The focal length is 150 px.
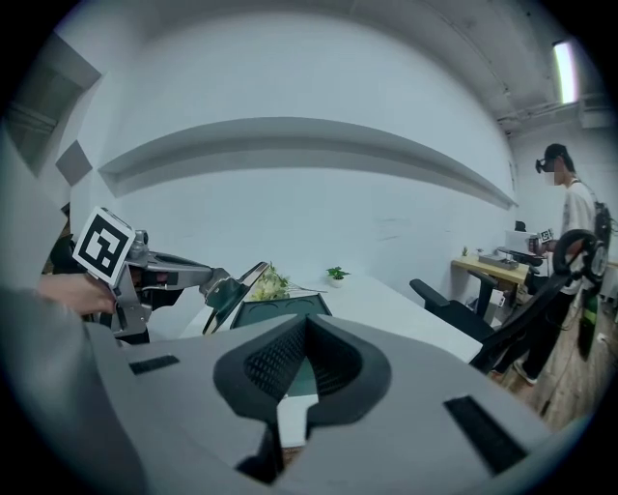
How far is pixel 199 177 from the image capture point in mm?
553

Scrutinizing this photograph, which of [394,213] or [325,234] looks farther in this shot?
[394,213]

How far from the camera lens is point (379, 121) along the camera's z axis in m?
0.52

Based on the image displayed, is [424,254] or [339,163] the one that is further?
[424,254]

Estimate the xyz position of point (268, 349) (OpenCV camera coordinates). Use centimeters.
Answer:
(-2.2, 5.5, 6.6)

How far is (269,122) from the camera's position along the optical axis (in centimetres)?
47.0

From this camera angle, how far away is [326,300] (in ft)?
1.80

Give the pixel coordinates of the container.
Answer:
[281,312]

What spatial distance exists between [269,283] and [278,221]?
0.28 meters

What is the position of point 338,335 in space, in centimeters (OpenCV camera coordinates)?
(1.5, 5.2, 7.4)

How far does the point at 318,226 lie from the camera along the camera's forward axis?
691 millimetres

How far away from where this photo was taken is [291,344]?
0.274 ft

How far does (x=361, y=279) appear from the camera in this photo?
28.27 inches

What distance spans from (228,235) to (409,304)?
0.80 metres

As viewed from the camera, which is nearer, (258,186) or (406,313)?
(406,313)

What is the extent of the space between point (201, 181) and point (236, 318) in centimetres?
63.3

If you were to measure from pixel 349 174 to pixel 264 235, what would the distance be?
1.697 feet

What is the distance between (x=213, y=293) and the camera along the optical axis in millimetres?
182
